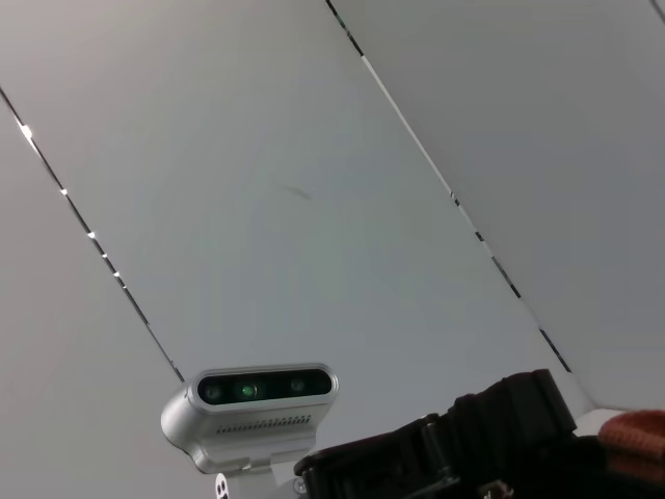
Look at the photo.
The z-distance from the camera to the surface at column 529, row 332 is 80.7 cm.
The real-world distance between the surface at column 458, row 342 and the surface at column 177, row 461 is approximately 36.1 cm.
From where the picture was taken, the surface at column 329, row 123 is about 79.6 cm away.
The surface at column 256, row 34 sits 79.1 cm from the camera.
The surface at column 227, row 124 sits 77.2 cm from the camera.
